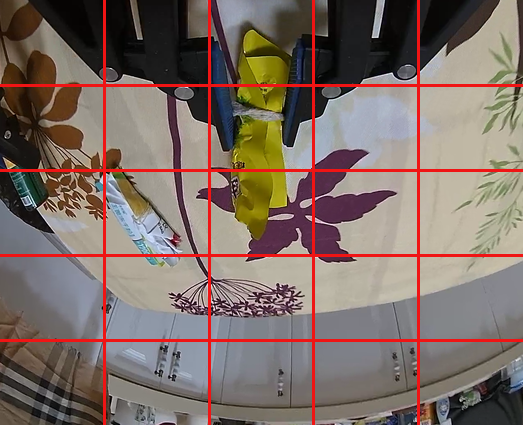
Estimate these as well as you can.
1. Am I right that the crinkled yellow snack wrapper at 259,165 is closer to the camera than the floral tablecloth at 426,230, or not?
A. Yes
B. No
A
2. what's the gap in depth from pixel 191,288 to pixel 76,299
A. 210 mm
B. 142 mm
A
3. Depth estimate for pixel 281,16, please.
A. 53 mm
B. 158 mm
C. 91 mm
C
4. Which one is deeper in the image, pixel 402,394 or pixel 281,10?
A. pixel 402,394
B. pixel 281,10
A
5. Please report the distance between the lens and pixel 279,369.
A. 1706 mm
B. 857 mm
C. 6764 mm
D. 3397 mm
B
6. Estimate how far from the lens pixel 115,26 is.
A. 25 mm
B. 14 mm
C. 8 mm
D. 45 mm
D
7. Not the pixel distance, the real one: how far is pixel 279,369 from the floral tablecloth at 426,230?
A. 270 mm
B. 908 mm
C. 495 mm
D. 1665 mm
B
